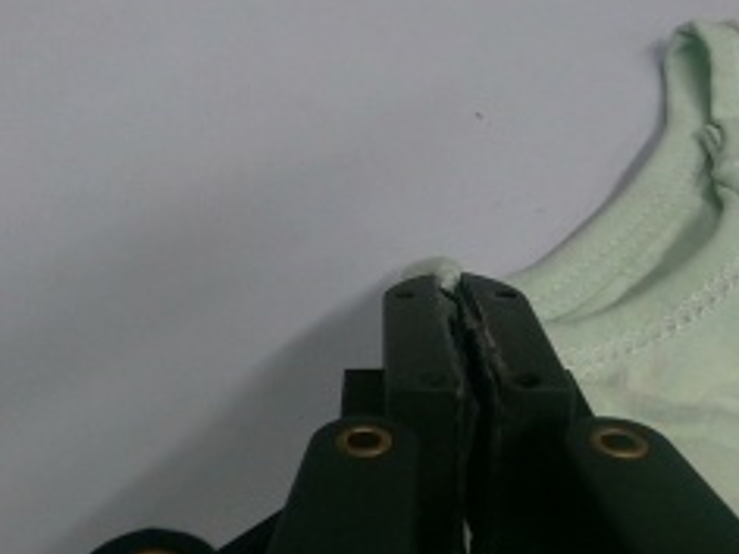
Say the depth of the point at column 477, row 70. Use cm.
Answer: 15.6 centimeters from the camera.
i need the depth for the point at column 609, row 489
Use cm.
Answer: It's roughly 6.1 centimeters from the lens.
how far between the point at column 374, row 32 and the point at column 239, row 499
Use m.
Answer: Approximately 0.109 meters.
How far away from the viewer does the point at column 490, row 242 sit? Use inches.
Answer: 5.1 inches, roughly.
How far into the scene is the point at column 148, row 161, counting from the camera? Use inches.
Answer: 5.1 inches or so.
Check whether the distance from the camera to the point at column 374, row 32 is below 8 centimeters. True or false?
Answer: False.
